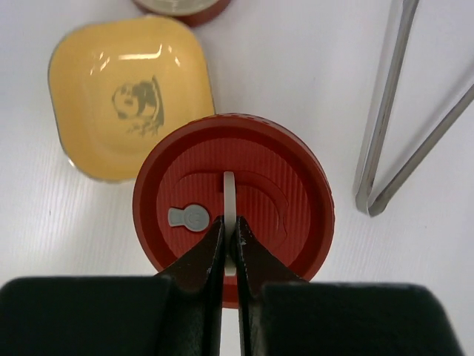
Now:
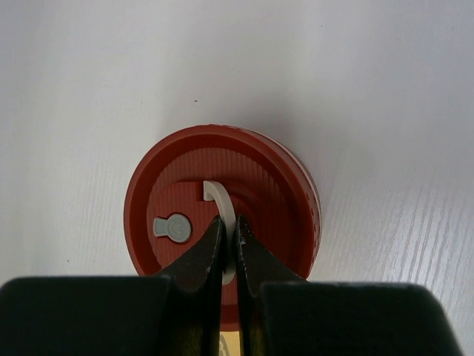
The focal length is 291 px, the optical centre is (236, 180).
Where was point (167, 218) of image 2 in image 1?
moved
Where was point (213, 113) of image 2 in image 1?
out of view
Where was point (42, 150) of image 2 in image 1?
out of view
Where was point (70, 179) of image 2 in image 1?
out of view
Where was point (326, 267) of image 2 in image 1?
[235, 20]
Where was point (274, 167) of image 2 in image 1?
moved
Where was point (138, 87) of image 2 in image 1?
out of view
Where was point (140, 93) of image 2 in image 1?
out of view
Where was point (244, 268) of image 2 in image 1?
on the gripper
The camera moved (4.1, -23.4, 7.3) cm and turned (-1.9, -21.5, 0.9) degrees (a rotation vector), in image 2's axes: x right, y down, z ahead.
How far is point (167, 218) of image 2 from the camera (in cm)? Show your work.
Match in image 1: it moved, so can't triangulate
Depth ≈ 16.0 cm
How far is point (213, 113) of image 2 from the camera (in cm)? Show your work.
Match in image 1: out of view, so can't triangulate
Depth ≈ 21.6 cm
